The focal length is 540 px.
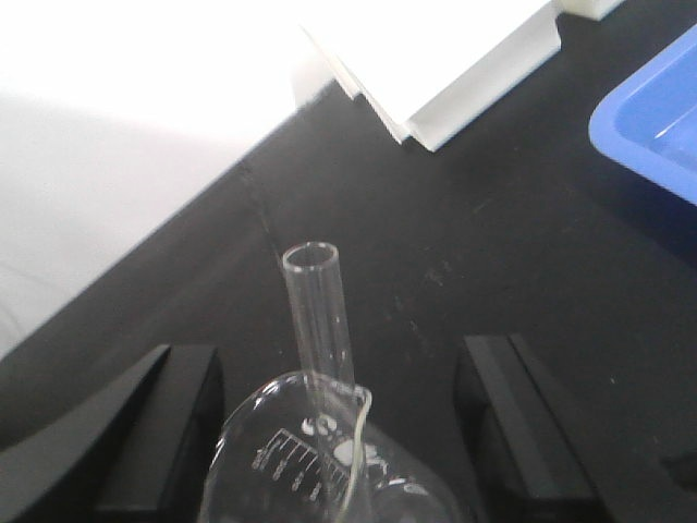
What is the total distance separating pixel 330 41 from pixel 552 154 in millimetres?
190

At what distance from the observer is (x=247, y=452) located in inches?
9.45

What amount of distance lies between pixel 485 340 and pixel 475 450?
0.021 m

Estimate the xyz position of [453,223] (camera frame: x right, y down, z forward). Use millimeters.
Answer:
(79, -10, 378)

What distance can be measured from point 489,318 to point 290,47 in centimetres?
43.5

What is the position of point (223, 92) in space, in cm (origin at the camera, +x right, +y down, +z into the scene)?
(-13.8, -17.1, 62.6)

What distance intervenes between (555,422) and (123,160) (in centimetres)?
63.3

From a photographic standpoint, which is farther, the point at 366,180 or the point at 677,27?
the point at 366,180

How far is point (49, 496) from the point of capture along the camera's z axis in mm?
61

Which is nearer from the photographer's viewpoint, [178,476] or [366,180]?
[178,476]

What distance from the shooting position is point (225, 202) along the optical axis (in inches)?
25.24

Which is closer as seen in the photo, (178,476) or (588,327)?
(178,476)

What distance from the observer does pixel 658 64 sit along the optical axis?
0.311 m

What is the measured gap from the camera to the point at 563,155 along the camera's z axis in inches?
14.08

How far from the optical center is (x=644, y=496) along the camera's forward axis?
66mm

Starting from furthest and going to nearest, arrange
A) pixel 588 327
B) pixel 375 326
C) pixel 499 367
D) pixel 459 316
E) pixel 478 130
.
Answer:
pixel 478 130
pixel 375 326
pixel 459 316
pixel 588 327
pixel 499 367

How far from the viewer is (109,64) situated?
57.9cm

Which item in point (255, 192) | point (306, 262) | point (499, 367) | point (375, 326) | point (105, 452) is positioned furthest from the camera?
point (255, 192)

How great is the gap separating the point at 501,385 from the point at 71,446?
6.7 centimetres

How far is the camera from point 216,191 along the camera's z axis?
26.56 inches

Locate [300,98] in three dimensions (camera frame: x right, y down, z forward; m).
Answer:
(-0.051, -0.171, 0.654)

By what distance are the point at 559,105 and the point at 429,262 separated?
15.1 centimetres

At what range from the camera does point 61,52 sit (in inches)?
22.08
